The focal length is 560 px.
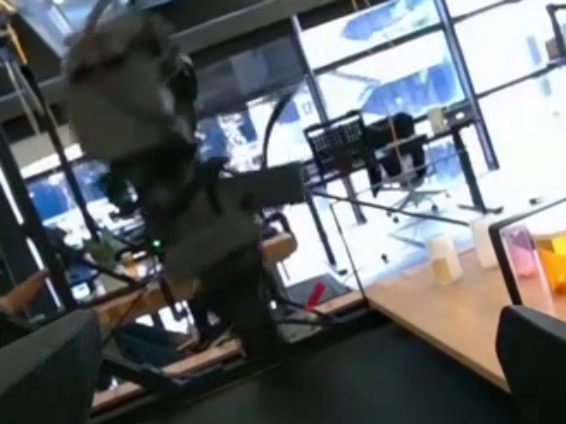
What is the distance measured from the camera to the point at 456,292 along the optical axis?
64.8cm

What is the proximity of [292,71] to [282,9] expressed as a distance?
417 millimetres

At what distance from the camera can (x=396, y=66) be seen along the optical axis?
394.3 centimetres

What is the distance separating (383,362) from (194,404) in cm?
25.7

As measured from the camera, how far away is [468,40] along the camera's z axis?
3922 millimetres

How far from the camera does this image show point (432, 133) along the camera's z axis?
3.68m

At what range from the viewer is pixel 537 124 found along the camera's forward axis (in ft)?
12.58

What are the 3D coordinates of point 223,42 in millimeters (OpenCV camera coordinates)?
(-409, -1150, 3883)

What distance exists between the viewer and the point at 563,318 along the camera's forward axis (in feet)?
1.62

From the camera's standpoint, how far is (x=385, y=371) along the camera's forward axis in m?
0.62

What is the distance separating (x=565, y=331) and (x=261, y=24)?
4023mm

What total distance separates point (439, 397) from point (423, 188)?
10.769 ft

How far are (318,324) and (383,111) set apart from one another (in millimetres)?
3338

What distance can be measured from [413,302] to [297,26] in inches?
137.78

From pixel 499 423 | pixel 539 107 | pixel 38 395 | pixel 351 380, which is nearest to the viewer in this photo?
pixel 38 395

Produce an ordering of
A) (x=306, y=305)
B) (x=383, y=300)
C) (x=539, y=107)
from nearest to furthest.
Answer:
(x=383, y=300)
(x=306, y=305)
(x=539, y=107)

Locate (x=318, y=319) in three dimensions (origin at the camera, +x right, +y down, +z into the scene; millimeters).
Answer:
(50, 154, 796)

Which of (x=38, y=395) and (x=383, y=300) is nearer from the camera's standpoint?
(x=38, y=395)

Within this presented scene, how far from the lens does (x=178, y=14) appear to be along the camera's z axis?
152.79 inches

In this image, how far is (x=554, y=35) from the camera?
381.8 cm

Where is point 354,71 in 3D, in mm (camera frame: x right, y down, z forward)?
(484, -955, 3926)

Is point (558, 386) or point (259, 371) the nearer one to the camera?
point (558, 386)

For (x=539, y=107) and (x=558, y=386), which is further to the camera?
(x=539, y=107)
